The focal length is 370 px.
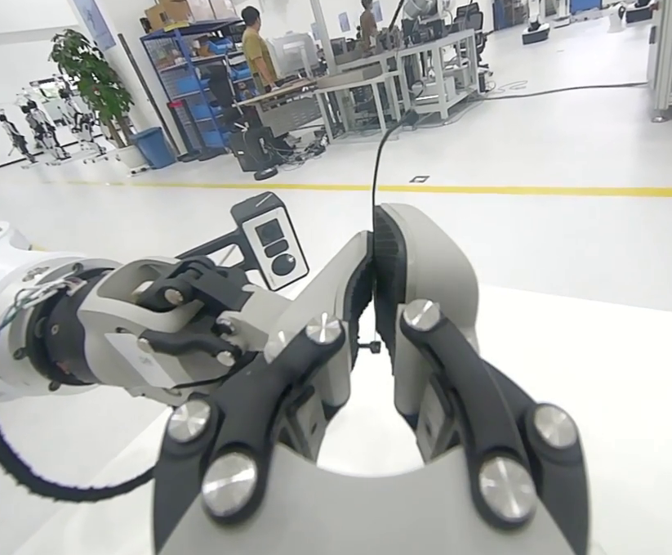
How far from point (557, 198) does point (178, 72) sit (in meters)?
4.434

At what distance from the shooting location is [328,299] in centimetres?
10.0

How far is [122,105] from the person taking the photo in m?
4.536

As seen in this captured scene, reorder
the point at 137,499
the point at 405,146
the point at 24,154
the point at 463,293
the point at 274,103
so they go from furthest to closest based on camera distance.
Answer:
1. the point at 24,154
2. the point at 274,103
3. the point at 405,146
4. the point at 137,499
5. the point at 463,293

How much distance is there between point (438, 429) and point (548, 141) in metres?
2.986

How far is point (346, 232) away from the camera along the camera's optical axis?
2202mm

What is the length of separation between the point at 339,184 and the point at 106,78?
3.507 metres

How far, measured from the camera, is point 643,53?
3320 millimetres

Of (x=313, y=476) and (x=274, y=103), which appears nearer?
(x=313, y=476)

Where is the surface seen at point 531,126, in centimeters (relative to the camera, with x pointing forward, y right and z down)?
(277.3, 166.4, -128.8)

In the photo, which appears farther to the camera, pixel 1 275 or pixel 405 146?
pixel 405 146

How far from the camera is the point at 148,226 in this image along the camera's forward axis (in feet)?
10.522

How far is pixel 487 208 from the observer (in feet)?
6.457

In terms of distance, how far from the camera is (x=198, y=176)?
4.210m

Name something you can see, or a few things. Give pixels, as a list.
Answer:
- zip tie (375,184)

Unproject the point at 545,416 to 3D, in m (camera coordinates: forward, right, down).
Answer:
(0.070, 0.040, 0.026)

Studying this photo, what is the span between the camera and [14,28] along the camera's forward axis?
17.939 ft

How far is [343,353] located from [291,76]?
14.437 ft
